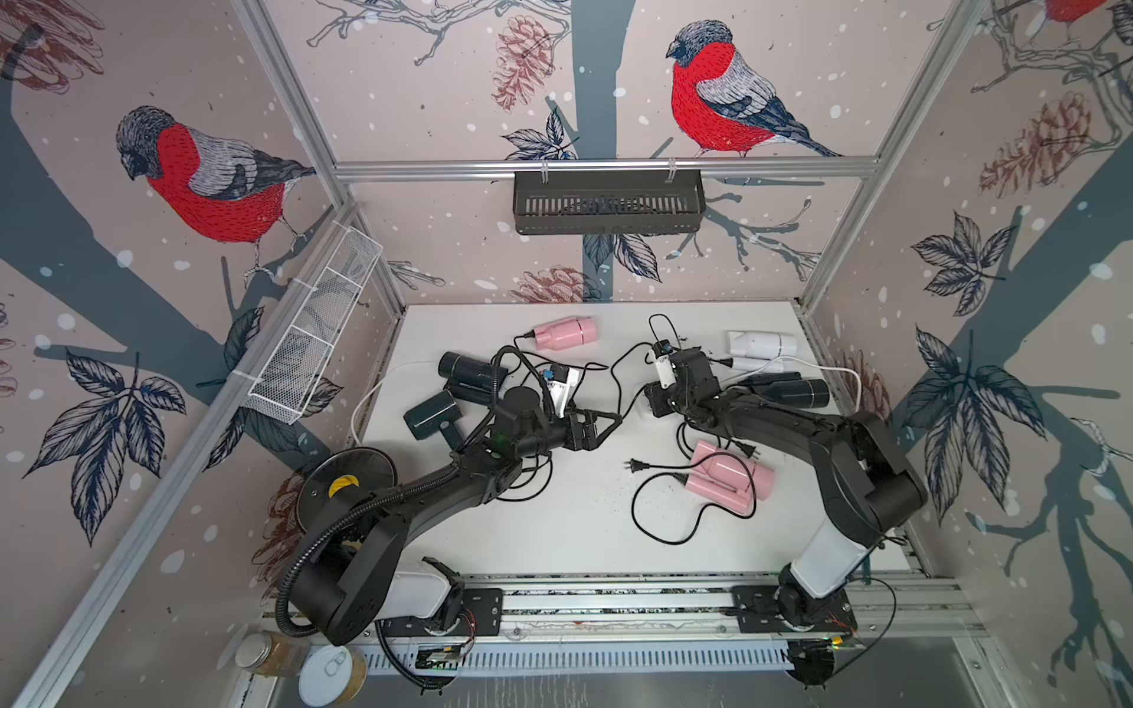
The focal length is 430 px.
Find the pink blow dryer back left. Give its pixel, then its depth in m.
(561, 334), 1.088 m
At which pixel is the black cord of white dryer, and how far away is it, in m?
(681, 337), 1.158 m
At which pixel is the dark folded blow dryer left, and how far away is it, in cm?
(476, 381), 101.2 cm
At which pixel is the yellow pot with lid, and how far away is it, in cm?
(339, 482), 75.5 cm
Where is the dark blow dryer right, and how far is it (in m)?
(792, 390), 0.969 m
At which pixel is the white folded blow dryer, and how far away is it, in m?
(751, 350), 1.064 m
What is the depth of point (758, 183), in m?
0.998
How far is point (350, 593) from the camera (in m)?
0.416
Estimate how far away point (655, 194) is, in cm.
95.8
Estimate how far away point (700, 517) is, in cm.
82.1
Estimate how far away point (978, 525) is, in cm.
71.7
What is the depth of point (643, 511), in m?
0.861
